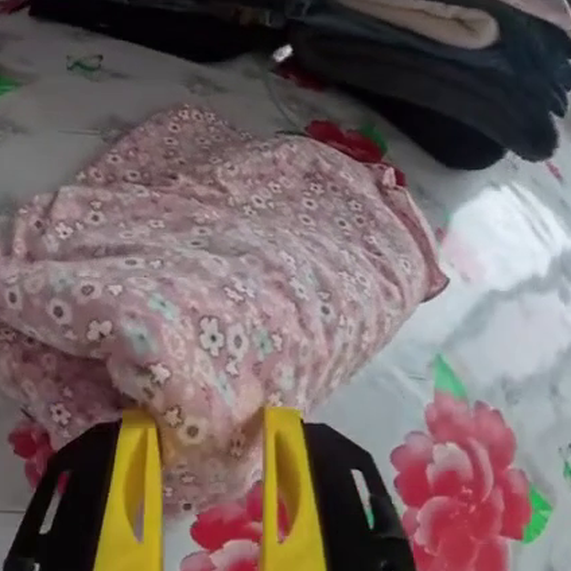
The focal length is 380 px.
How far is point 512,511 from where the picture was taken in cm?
30.0

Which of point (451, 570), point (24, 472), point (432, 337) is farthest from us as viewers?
point (432, 337)

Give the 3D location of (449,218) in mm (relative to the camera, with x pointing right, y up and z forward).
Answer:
(198, 89, 461)

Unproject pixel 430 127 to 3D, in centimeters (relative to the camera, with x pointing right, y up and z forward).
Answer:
(19.4, 21.6, 49.5)

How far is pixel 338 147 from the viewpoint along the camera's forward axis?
1.439 feet

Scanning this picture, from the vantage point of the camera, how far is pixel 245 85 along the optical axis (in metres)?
0.442

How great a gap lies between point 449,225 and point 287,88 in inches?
9.79

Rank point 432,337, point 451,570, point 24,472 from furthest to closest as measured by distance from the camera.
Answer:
point 432,337 → point 451,570 → point 24,472

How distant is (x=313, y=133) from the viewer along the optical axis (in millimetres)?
432

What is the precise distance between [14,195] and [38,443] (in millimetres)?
203

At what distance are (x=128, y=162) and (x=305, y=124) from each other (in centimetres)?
21.8

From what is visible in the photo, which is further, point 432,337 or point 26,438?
point 432,337

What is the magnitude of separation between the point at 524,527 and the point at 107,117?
56.7cm

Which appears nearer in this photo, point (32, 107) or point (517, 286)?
point (32, 107)

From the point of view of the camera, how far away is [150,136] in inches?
12.60

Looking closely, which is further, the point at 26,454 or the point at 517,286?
the point at 517,286

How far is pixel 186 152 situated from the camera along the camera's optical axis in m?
0.323

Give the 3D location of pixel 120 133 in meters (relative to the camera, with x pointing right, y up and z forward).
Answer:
(-0.141, 0.150, 0.332)

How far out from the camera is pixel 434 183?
0.488 metres

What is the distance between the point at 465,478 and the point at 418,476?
0.059 meters

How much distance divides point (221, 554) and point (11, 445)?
0.144m

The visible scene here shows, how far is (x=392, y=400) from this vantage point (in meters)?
0.288

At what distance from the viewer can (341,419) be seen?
0.261m
